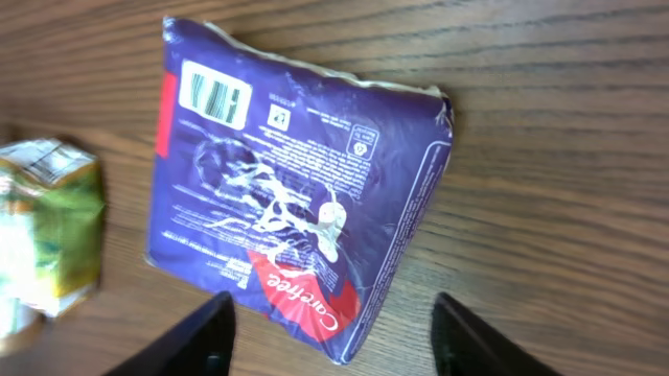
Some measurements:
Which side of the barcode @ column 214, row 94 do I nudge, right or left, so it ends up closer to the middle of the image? left
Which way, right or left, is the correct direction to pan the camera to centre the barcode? left
